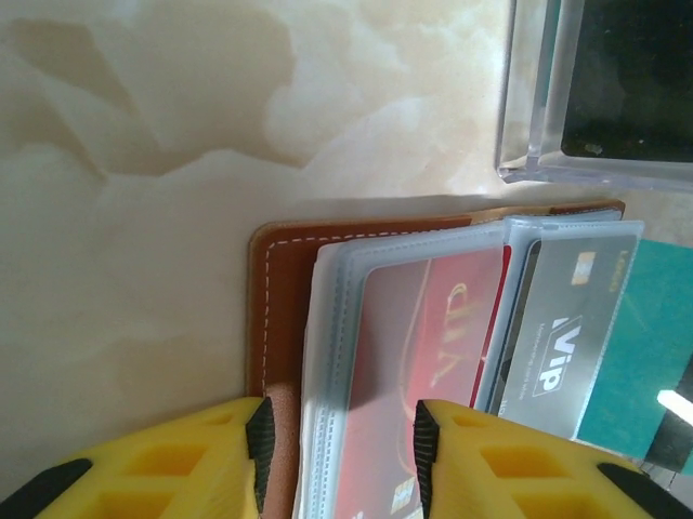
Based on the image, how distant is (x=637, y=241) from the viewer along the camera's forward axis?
14.9 centimetres

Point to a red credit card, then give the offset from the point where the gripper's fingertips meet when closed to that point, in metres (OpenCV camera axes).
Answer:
(433,324), offset (0.022, -0.019, 0.011)

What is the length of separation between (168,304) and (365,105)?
0.054m

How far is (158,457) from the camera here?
70 mm

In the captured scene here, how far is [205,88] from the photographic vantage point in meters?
0.067

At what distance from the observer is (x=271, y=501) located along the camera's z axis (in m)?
0.102

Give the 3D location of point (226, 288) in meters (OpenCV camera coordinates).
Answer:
(-0.021, 0.005, 0.081)

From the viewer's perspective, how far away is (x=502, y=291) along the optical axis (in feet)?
0.394

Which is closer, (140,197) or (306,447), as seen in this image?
(140,197)

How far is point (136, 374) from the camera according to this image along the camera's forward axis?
3.00 inches

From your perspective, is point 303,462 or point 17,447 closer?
point 17,447

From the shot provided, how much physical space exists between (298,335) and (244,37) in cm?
5.7

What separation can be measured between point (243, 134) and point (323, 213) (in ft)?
0.078

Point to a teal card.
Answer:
[650, 335]

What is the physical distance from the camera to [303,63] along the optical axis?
0.075 m

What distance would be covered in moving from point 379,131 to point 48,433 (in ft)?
0.272

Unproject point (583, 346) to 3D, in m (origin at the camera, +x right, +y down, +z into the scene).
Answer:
(0.089, 0.030, 0.153)

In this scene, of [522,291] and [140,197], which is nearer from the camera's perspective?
[140,197]

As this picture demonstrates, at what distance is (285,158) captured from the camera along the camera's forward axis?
8.0cm
